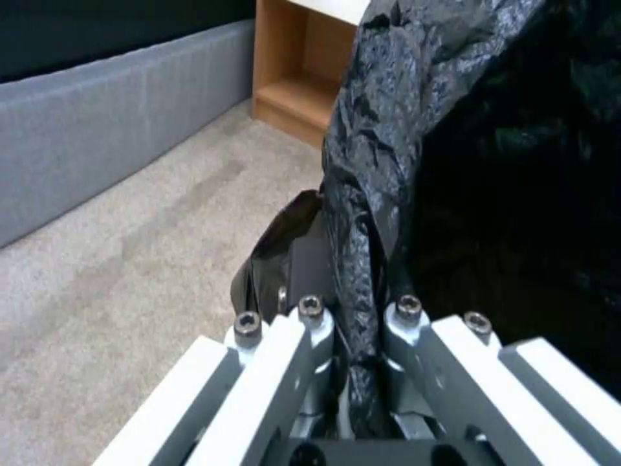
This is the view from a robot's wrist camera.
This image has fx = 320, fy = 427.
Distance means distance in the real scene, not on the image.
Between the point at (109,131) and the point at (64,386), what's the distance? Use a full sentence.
Going straight from the point at (109,131) to the point at (64,386) covers 39.3cm.

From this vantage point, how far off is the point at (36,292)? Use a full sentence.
From where the picture was taken, the point at (36,292) is about 49.0cm away.

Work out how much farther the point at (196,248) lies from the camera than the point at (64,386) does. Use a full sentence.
Relative to the camera, the point at (196,248) is deeper than the point at (64,386) by 19.8cm.

